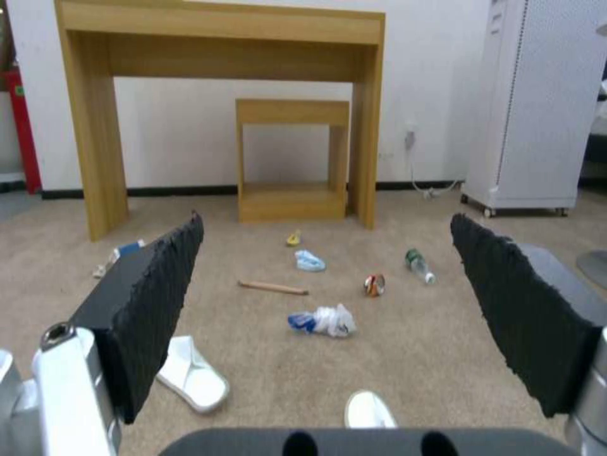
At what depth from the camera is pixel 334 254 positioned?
133.1 cm

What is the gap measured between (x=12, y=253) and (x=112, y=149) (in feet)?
1.774

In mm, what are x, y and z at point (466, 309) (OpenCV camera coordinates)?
(553, 210, 1015)

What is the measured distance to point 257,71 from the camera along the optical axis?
5.449ft

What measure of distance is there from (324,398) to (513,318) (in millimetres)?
675

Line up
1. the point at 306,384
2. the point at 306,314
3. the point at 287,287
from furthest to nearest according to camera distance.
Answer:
the point at 287,287 → the point at 306,314 → the point at 306,384

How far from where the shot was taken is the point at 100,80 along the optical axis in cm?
144.8

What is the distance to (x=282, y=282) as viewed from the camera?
1.132 m

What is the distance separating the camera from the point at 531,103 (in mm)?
1618

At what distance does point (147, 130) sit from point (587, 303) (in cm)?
217.4

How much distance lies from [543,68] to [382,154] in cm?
95.3

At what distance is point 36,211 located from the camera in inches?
67.72

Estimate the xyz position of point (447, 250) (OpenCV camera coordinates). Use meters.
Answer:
(0.666, 0.082, 1.395)

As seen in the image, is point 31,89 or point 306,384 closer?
point 306,384

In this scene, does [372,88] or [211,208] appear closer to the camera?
[372,88]

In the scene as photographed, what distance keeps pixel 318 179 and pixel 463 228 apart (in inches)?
79.94

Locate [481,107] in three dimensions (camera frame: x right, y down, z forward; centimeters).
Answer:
(107.1, -54.2, 180.3)

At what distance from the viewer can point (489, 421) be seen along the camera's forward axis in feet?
2.164

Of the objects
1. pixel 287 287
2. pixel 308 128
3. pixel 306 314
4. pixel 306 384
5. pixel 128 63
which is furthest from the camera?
pixel 308 128

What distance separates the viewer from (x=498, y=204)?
1.748 m

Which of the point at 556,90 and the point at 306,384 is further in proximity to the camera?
the point at 556,90

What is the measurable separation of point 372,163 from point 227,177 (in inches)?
39.58

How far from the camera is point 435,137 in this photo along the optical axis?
221.0 cm
